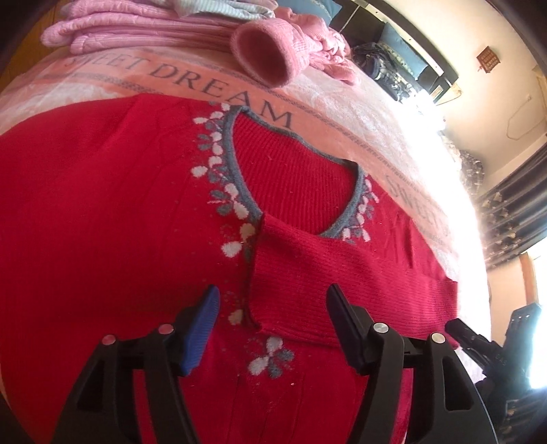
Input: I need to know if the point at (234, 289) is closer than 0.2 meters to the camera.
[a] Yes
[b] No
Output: [a] Yes
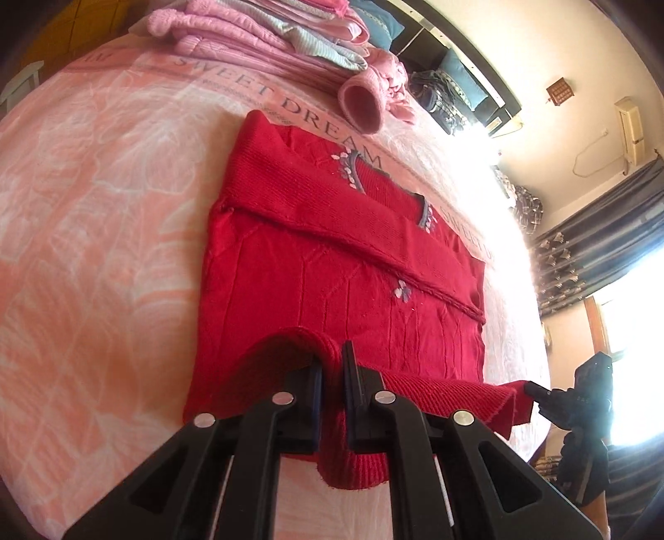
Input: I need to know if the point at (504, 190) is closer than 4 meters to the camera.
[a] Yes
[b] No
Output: [a] Yes
